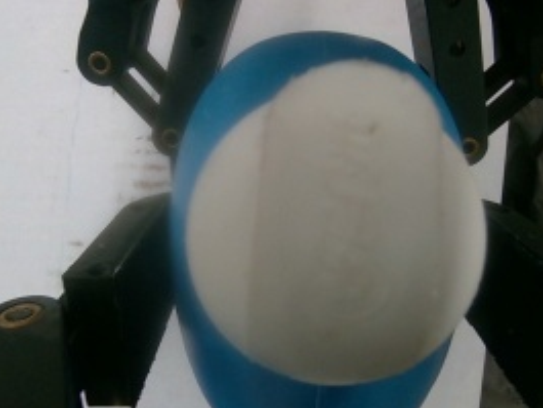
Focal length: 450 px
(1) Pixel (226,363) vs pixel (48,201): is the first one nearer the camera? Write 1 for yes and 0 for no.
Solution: 1
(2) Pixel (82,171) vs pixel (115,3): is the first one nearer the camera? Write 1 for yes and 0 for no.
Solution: 0
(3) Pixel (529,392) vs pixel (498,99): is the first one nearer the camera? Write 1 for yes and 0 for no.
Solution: 1
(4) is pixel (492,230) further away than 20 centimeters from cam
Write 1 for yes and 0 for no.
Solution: 0
